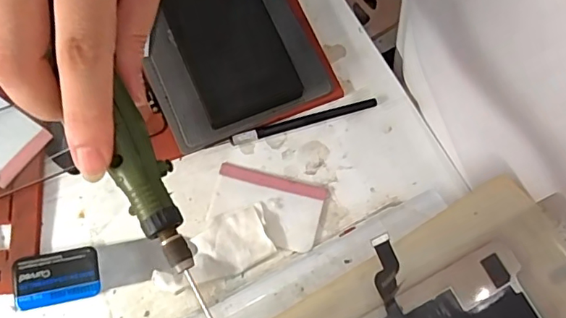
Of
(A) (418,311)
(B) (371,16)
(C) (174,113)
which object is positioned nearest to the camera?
(A) (418,311)

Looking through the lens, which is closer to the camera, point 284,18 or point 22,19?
point 22,19

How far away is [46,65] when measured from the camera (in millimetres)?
197

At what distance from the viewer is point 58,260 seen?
0.349 m

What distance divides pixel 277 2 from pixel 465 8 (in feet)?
0.582

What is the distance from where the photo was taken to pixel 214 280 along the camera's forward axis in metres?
0.349

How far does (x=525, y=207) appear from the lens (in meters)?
0.222

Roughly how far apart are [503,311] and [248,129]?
0.229m

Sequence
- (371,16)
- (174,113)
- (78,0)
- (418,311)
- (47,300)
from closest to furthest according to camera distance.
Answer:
(78,0) < (418,311) < (47,300) < (174,113) < (371,16)

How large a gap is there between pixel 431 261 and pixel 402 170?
0.178 m

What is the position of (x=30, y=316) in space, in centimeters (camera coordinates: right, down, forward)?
(-17.1, 10.6, 34.2)

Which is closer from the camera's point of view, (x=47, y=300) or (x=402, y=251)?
(x=402, y=251)

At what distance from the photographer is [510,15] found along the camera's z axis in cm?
26.8

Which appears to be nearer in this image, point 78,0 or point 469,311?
point 78,0

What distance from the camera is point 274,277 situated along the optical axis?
280mm

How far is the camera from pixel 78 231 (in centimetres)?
36.1

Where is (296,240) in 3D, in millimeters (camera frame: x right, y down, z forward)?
(10, 58, 362)

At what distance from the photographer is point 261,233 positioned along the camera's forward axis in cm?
35.8

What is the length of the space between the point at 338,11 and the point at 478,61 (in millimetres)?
163

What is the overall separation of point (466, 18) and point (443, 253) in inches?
5.79

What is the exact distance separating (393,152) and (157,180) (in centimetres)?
23.0

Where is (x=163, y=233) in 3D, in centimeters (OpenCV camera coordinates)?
(-4.7, 2.9, 19.9)

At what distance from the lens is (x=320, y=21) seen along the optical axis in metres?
0.423
